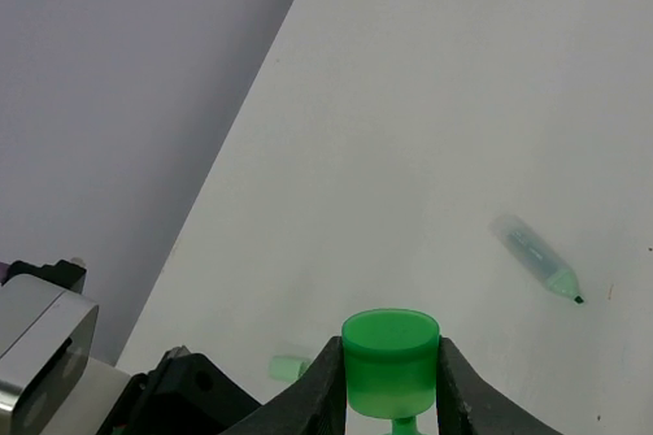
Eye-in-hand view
Operator: If the image were rotated 180 degrees, which side of the bright green cap @ (391, 361) would the pale green cap @ (291, 365) be on, right or left?
Robot: right
Operator: Looking from the camera, on which side of the pale green cap @ (291, 365) would you fail to find the bright green cap @ (391, 361), right or left?
Robot: left
Operator: If an editor dragged the two together until they overlapped, respecting occlusion by depth, which of the bright green cap @ (391, 361) or the pale green cap @ (291, 365) would stay fully visible?
Robot: the bright green cap
Operator: If a photographer sorted just the bright green cap @ (391, 361) and the pale green cap @ (291, 365) into near and far layers, would the pale green cap @ (291, 365) go in the foreground or the background?
Robot: the background
